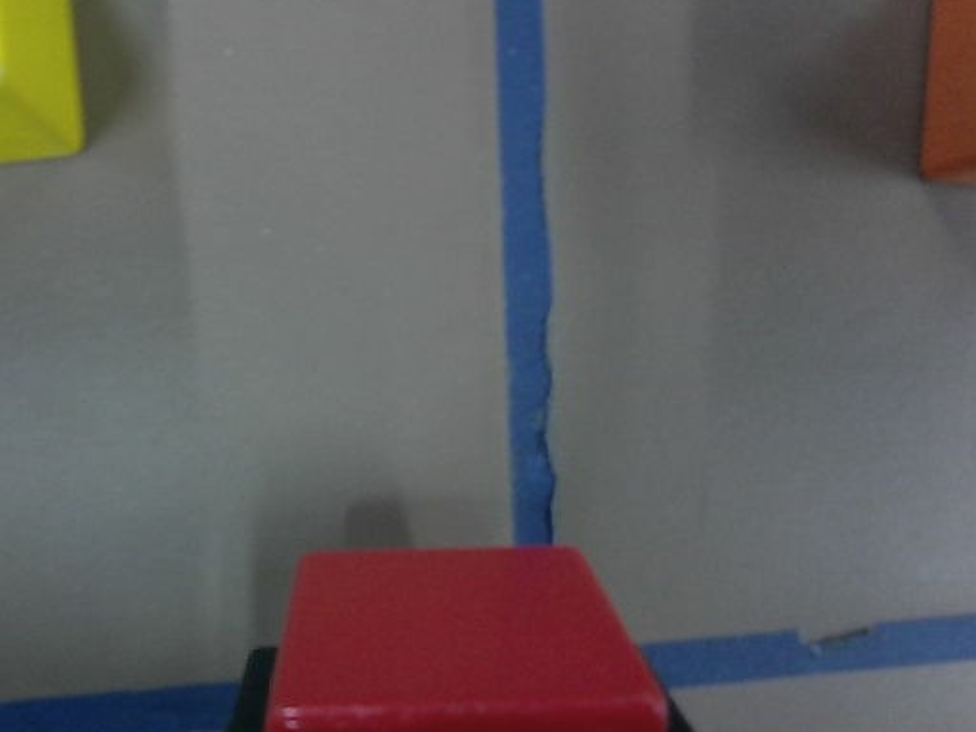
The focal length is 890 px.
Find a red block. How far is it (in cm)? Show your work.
Location: (463, 688)
Edges: (272, 689), (659, 689)
Size in the image = 659 - 272 = 387 px
Real size: about 5.1 cm
Distance from the camera = focal length * real size / size in the image = 890 * 5.1 / 387 = 11.7 cm
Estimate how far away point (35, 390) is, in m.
0.174
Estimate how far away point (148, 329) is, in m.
0.174
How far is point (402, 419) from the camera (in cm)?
18.0
